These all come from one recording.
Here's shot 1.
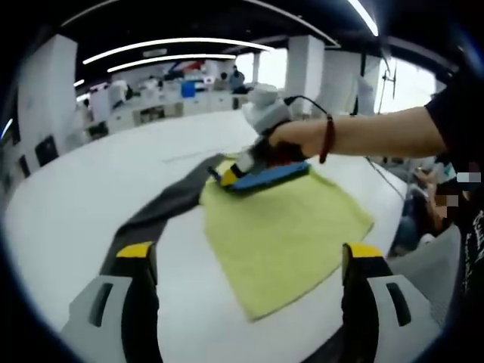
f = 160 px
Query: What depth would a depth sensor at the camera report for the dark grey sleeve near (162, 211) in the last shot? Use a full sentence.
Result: The range from the camera to the dark grey sleeve near (162, 211) in the last shot is 272 millimeters.
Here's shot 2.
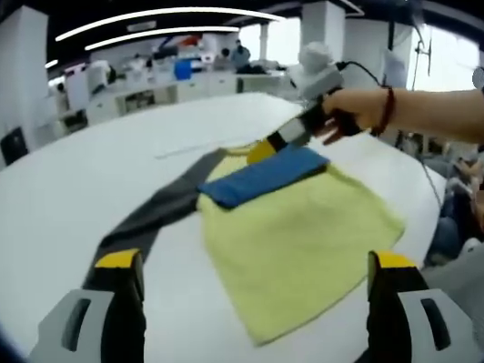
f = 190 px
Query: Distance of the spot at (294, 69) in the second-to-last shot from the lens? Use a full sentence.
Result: Measured from the camera, the spot at (294, 69) in the second-to-last shot is 3713 millimeters away.
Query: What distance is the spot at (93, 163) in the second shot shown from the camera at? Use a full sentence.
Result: The picture puts the spot at (93, 163) in the second shot shown at a depth of 465 millimeters.
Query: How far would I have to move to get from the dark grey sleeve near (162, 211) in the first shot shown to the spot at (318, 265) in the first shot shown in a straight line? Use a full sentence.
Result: distance from the dark grey sleeve near (162, 211) in the first shot shown to the spot at (318, 265) in the first shot shown is roughly 288 millimeters
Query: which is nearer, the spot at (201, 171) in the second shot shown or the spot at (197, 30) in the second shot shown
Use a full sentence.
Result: Comparing how far the spot at (201, 171) in the second shot shown and the spot at (197, 30) in the second shot shown are from the camera, the nearer is the spot at (201, 171) in the second shot shown.
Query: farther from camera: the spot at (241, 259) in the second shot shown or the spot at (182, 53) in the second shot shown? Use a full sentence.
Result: Of the pair the spot at (241, 259) in the second shot shown and the spot at (182, 53) in the second shot shown, the one farther out is the spot at (182, 53) in the second shot shown.
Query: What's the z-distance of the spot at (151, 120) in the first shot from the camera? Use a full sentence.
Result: The picture puts the spot at (151, 120) in the first shot at a depth of 3842 millimeters.
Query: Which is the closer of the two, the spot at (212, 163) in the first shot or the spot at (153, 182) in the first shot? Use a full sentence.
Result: Checking the spot at (212, 163) in the first shot against the spot at (153, 182) in the first shot, the one with less depth is the spot at (153, 182) in the first shot.
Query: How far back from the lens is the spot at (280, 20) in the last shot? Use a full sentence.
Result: The spot at (280, 20) in the last shot appears at a camera distance of 4220 millimeters.
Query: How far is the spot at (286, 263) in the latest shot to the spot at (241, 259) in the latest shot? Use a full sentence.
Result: The actual distance between the spot at (286, 263) in the latest shot and the spot at (241, 259) in the latest shot is close to 60 millimeters.
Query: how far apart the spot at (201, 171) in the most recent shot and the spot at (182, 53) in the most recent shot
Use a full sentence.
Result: Between the spot at (201, 171) in the most recent shot and the spot at (182, 53) in the most recent shot, the distance is 6181 millimeters.
